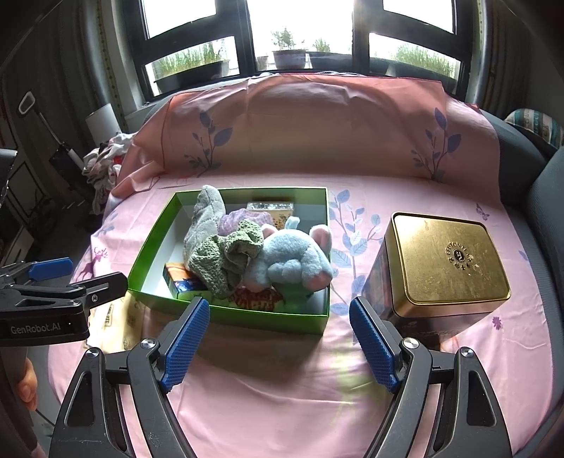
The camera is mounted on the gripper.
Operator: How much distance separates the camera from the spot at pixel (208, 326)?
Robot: 275 mm
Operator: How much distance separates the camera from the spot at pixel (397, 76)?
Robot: 812 mm
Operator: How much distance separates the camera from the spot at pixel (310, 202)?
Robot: 351 mm
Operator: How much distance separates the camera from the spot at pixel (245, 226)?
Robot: 258 mm
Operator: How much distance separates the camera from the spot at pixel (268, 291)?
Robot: 247 mm
